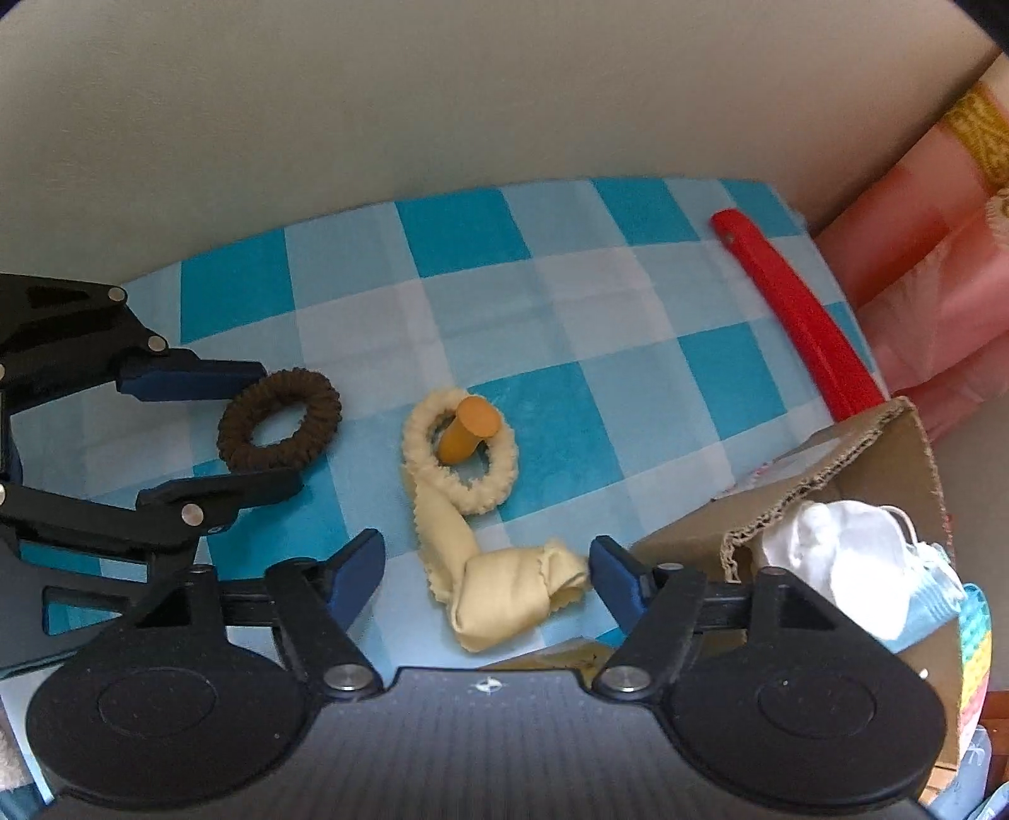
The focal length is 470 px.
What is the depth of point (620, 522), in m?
0.187
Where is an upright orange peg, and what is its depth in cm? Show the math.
Position in the image: (468, 430)
Edges: (438, 458), (491, 405)
Size in the image = √((491 - 438)² + (458 - 405)²) = 75 px
Actual size ≈ 2.7 cm
Depth = focal length × actual size / size in the image = 470 × 2.7 / 75 = 16.9 cm
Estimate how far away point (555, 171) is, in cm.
23.1
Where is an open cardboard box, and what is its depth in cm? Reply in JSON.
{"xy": [877, 467], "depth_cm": 16.8}
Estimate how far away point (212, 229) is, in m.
0.180
